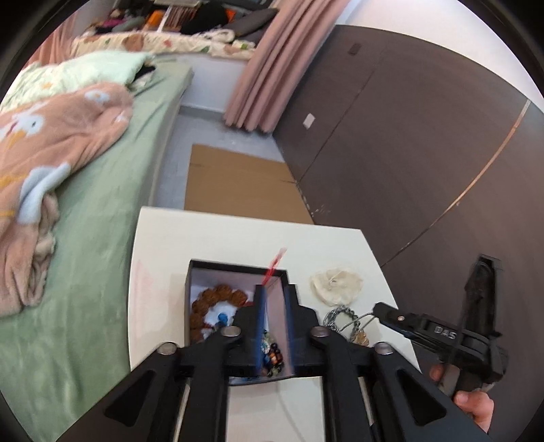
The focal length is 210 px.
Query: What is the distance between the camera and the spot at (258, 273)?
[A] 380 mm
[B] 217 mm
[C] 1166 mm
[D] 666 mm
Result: B
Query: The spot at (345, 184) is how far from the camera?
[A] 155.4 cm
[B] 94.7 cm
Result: B
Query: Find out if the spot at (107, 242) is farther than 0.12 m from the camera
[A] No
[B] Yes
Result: B
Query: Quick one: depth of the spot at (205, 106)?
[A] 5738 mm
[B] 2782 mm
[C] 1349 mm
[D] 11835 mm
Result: C
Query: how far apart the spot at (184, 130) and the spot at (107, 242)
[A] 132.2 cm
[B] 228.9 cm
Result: A
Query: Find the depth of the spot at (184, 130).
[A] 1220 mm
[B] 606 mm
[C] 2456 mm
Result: A
